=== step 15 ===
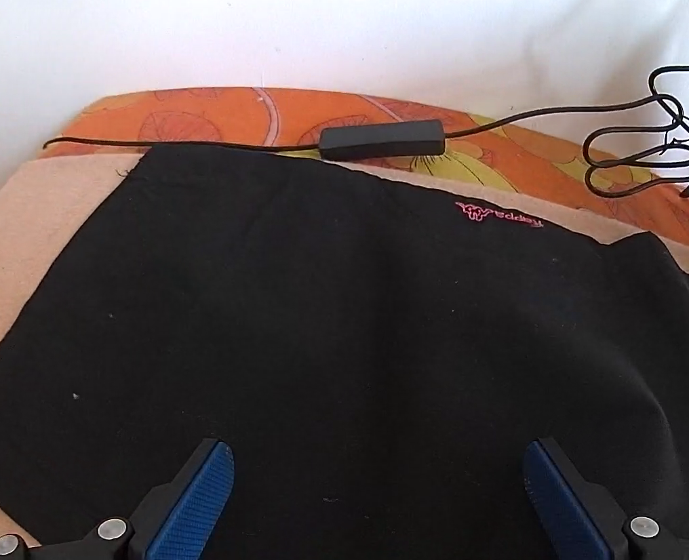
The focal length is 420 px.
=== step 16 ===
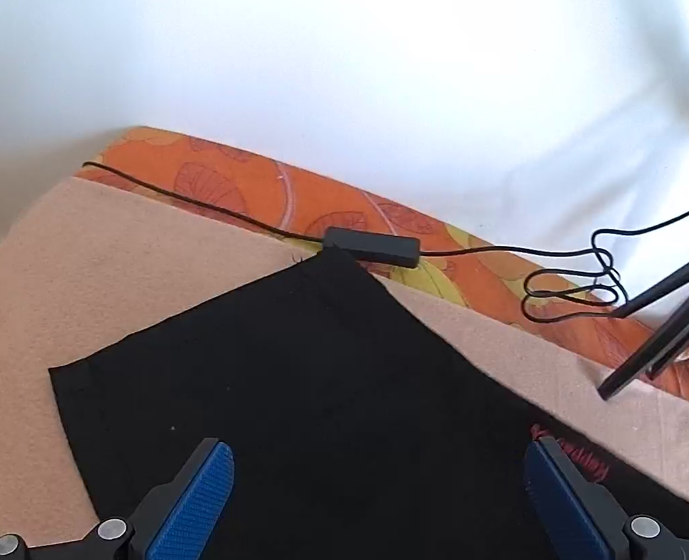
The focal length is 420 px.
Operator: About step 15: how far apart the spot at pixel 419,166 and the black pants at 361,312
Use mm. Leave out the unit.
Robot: 105
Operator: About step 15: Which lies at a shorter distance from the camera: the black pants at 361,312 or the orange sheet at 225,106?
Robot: black pants
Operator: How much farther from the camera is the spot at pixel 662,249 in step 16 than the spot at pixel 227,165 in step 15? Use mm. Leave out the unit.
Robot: 100
